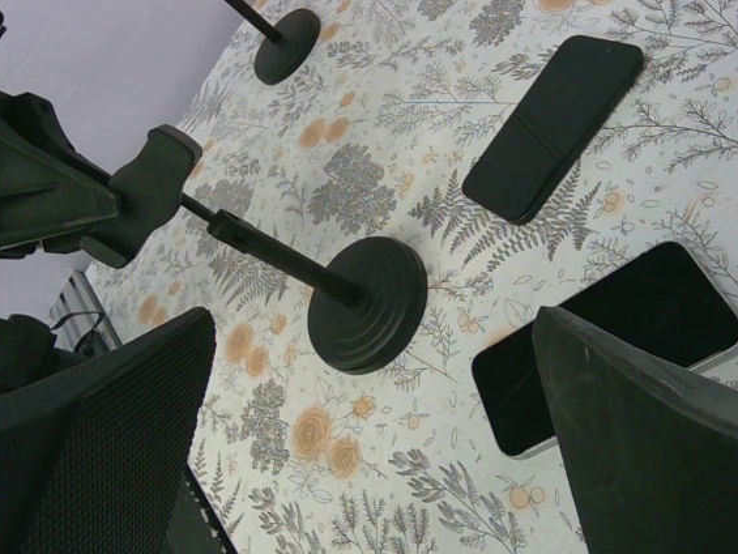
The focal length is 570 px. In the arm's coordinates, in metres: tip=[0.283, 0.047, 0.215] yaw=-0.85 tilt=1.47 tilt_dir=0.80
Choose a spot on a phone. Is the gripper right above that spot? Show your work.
Phone: at (591, 71)
Where the gripper would land: (636, 457)
Error right in the image ≈ 0.034 m, after correcting for the viewing angle (in raw pixels, the point is left of the landing spot)
Error up in the image ≈ 0.257 m
Image right, in the arm's axes = (cos(yaw), sin(yaw)) = (cos(-0.85), sin(-0.85)) = (0.660, -0.751)
Image up, in the arm's axes = (-sin(yaw), cos(yaw)) = (0.751, 0.660)
Move = error right × image right + error up × image up = 0.034 × (0.660, -0.751) + 0.257 × (0.751, 0.660) = (0.215, 0.144) m
New position = tip + move = (0.283, 0.047) + (0.215, 0.144) = (0.498, 0.191) m
Distance to move = √(0.215² + 0.144²) = 0.259 m
Lined up (within 0.02 m)? 0.259 ≥ 0.02, so no
